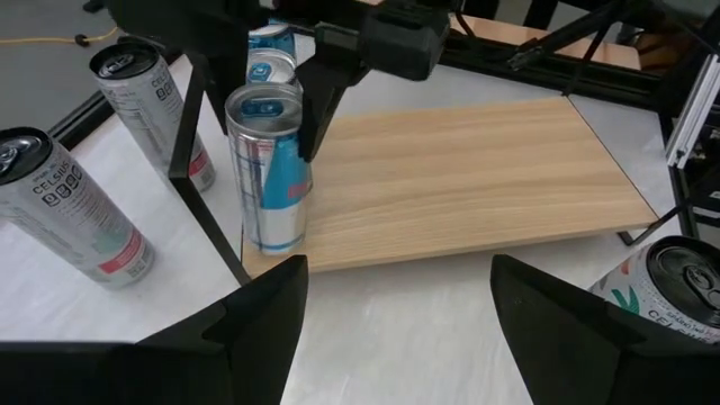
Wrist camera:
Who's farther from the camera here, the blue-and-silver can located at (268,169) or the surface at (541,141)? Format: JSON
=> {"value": "surface at (541,141)"}
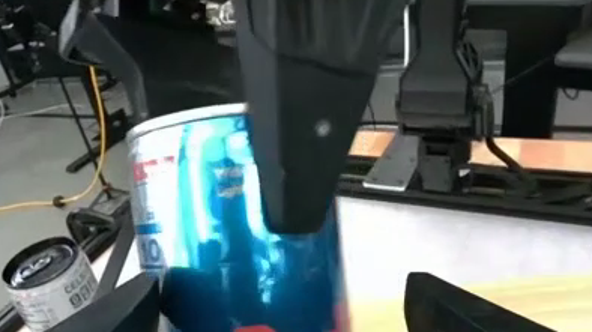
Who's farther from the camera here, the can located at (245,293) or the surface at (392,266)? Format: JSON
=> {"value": "surface at (392,266)"}
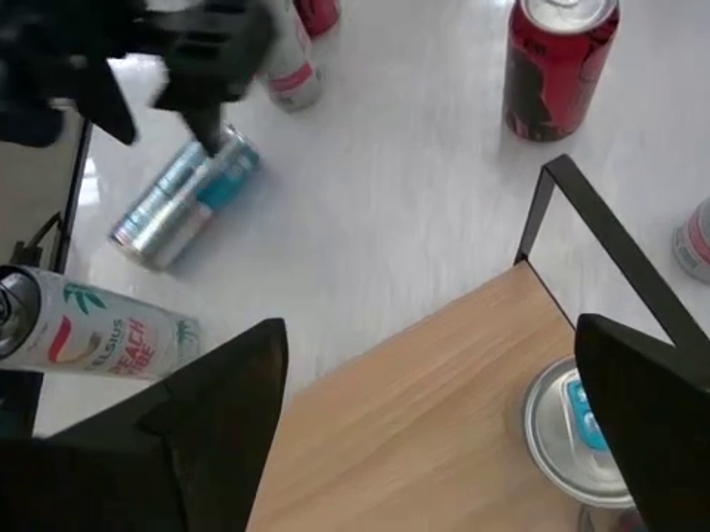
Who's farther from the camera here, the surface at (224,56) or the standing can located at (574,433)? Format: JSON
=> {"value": "surface at (224,56)"}
